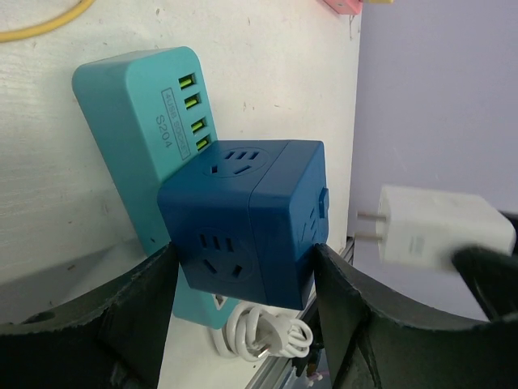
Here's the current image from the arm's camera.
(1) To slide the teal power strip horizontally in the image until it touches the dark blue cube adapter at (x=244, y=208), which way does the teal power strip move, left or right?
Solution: right
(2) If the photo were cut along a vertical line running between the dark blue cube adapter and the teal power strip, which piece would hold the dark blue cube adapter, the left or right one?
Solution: right
